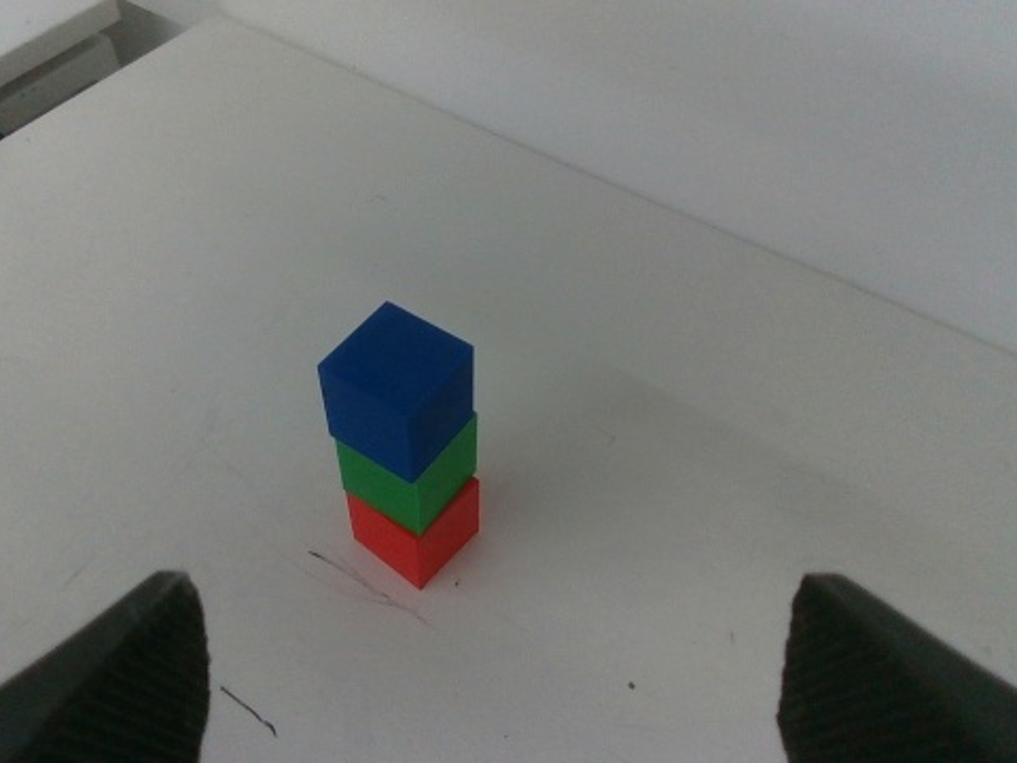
Operator: Would you mind estimating how wide the blue cube at [395, 378] is?
Options: 3 in | 2 in
Robot: 3 in
Operator: Estimate how far from the lens the blue cube at [395, 378] is.
Options: 24 in | 16 in
Robot: 16 in
